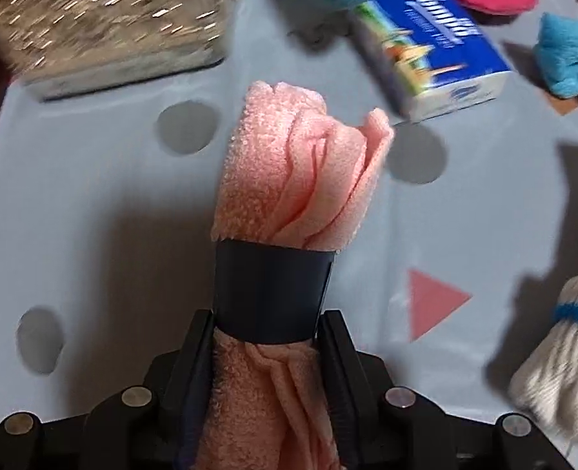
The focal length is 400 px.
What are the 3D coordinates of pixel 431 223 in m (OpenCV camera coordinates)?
(0.055, -0.004, 0.147)

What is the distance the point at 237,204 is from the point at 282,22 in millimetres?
137

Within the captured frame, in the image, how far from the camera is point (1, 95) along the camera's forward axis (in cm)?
19.2

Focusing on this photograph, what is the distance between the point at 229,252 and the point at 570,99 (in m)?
0.188

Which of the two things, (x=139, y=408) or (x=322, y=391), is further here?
(x=322, y=391)

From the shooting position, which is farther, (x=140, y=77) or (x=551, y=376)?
(x=140, y=77)

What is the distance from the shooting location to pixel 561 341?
10.3 cm

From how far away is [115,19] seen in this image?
5.44 inches

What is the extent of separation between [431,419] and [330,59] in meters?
0.162

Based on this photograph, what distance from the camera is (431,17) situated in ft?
0.493

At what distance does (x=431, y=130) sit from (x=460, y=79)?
27 millimetres

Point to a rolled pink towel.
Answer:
[295, 166]

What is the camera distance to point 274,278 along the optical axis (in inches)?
3.95

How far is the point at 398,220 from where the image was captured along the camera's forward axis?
0.148 m

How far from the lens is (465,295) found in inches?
5.35

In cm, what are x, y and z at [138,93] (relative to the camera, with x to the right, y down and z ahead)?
(-7.6, -7.1, 18.1)

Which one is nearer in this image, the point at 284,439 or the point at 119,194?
the point at 284,439

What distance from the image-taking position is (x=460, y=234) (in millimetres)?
144
